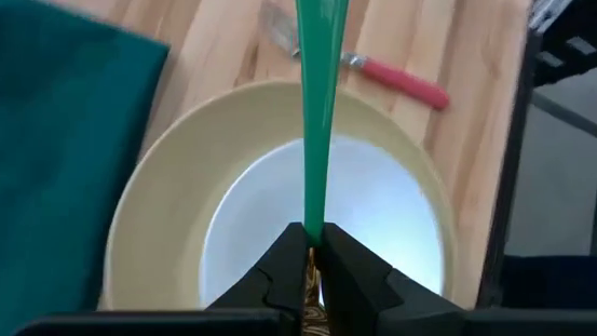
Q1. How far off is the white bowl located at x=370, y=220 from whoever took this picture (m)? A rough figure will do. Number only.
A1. 0.26

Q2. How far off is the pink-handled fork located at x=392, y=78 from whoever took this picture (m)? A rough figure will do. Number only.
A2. 0.31

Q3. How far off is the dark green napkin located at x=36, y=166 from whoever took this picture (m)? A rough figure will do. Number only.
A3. 0.21

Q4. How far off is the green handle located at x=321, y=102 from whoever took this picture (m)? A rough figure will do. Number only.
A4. 0.09

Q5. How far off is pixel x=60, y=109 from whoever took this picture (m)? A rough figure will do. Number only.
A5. 0.22

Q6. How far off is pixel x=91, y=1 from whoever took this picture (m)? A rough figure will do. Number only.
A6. 0.24

